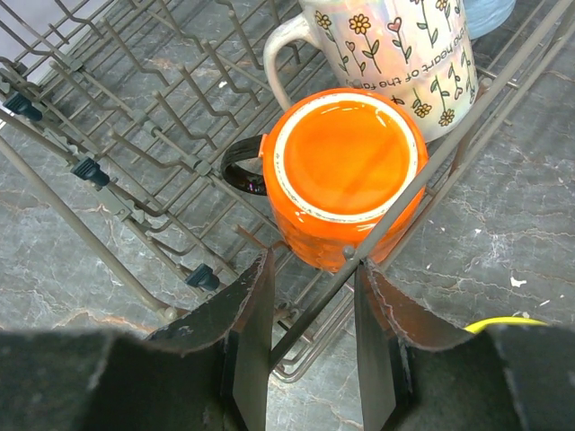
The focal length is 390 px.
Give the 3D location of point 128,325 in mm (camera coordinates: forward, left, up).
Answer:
(324, 128, -89)

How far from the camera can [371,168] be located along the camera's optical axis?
192mm

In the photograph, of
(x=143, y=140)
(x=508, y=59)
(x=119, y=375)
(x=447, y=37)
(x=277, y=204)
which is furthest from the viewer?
(x=143, y=140)

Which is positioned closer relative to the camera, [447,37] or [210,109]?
[447,37]

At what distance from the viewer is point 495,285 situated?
0.273m

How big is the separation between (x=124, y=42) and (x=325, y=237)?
364mm

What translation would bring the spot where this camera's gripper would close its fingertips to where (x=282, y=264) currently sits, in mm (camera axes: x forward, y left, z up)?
(156, 14, -21)

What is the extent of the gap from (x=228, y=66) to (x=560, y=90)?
307 millimetres

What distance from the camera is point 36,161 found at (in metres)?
0.405

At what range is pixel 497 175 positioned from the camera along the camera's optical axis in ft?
0.985

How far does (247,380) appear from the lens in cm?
7.9

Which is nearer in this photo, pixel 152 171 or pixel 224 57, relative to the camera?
pixel 152 171

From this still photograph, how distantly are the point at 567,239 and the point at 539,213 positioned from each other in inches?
1.06

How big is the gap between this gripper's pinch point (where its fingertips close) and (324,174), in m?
0.060

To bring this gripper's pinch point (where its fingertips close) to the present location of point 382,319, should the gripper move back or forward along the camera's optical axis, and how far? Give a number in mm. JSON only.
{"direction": "back", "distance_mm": 67}

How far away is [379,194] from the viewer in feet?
0.606

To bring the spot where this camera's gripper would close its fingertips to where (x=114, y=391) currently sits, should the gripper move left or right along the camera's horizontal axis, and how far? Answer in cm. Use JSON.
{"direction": "left", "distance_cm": 2.6}

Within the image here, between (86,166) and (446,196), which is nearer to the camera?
(86,166)

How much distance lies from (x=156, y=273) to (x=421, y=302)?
216 millimetres

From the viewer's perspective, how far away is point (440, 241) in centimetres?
29.2

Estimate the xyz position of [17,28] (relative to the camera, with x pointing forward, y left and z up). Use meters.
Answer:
(0.443, 0.291, 0.203)

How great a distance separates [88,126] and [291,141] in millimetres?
294

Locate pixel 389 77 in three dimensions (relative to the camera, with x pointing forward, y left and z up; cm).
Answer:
(22.5, -6.0, 8.1)

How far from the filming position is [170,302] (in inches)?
12.71

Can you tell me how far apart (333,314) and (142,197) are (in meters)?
0.202

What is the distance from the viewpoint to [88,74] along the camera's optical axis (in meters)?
0.432

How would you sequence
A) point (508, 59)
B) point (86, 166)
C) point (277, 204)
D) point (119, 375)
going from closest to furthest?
1. point (119, 375)
2. point (277, 204)
3. point (86, 166)
4. point (508, 59)
